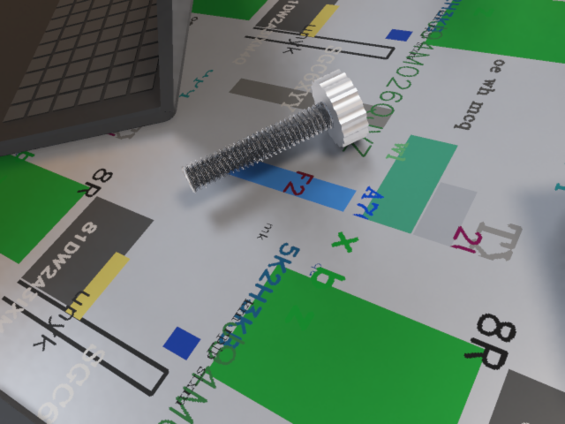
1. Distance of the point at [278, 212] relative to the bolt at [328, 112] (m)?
0.058 meters
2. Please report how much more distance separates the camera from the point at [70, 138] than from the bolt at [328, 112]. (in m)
0.075 meters
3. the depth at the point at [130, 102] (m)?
0.337 meters
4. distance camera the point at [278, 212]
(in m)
0.265 meters
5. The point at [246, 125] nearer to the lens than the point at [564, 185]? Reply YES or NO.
NO
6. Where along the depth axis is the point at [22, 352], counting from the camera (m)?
0.248 meters
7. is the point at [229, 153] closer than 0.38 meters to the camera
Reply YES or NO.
YES
